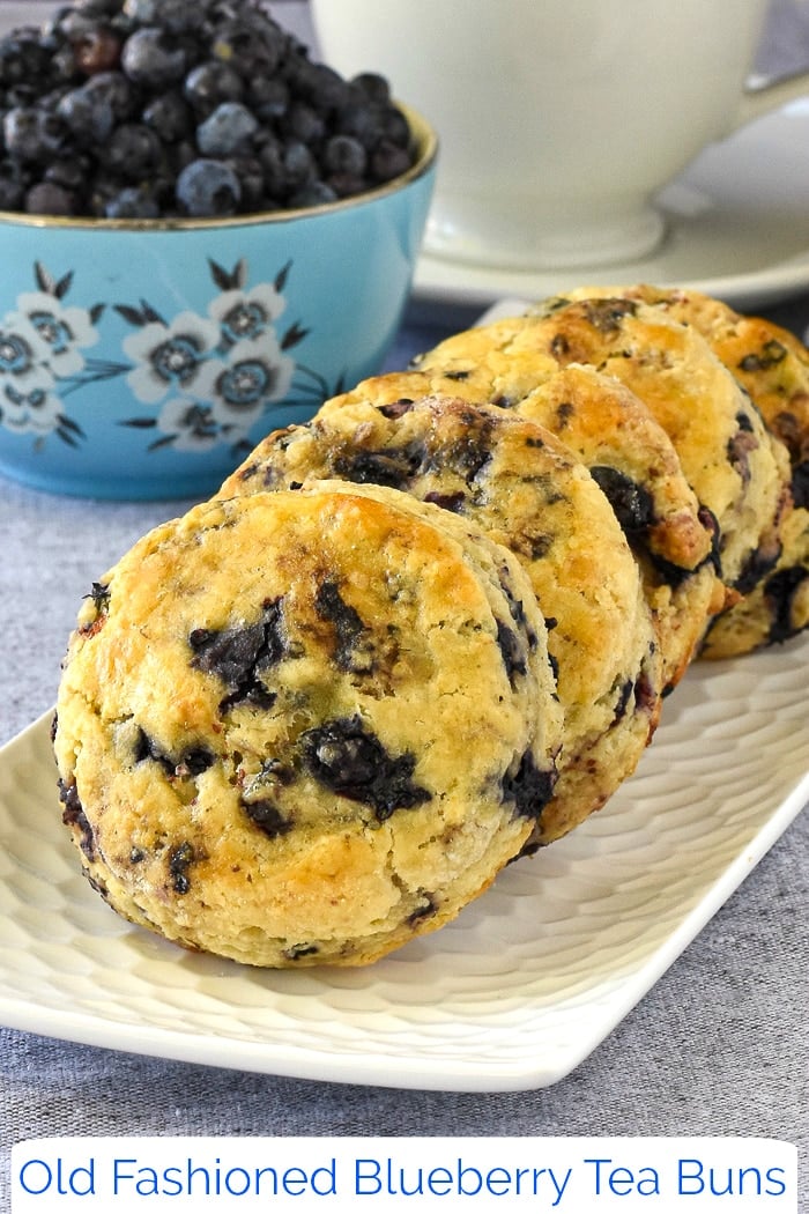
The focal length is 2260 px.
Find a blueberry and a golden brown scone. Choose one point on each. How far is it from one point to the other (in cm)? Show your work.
Blueberry: pixel (362, 768), depth ~ 31.0 cm
Golden brown scone: pixel (305, 725), depth ~ 31.5 cm
Offset in the image plane ~ 1.0 cm
Depth offset = 31.5 - 31.0 = 0.5 cm
Total distance = sqrt(offset in the image plane**2 + depth offset**2) = sqrt(1.0**2 + 0.5**2) = 1.1 cm
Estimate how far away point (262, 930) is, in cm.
31.4
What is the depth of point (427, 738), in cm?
31.2
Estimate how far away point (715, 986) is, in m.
0.333
